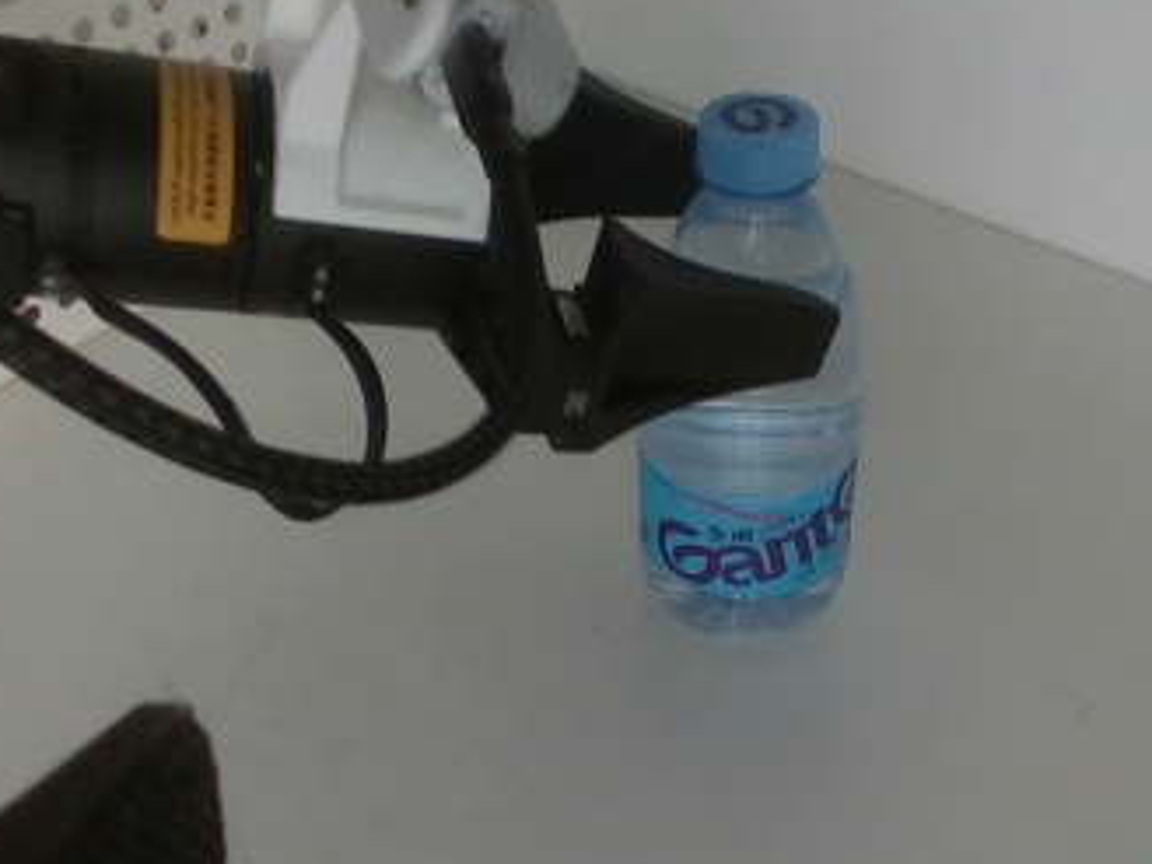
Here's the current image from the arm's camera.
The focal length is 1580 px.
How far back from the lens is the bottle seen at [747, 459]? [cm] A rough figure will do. 45cm
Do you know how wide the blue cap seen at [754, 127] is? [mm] 30mm
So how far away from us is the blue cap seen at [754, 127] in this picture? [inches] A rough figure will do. 16in
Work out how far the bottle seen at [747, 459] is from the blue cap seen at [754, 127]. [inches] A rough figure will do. 4in
